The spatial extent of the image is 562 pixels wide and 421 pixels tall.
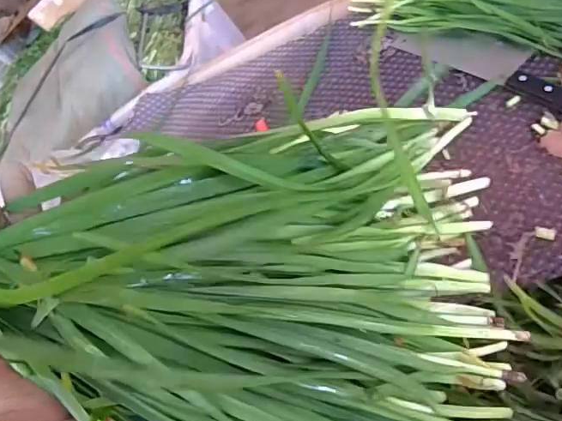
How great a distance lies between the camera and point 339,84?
2.132 feet

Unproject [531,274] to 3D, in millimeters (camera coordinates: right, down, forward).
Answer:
(218, 50, 423)

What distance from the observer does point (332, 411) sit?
0.25 metres

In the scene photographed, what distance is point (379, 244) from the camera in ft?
0.96

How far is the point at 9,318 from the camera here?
0.23m

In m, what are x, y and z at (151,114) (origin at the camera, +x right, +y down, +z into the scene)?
(-0.215, -0.164, 0.853)

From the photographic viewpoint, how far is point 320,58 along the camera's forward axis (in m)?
0.69

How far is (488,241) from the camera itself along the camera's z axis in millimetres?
451

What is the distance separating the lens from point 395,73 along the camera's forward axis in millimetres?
616

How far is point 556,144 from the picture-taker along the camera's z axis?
0.46m

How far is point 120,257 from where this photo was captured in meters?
0.22
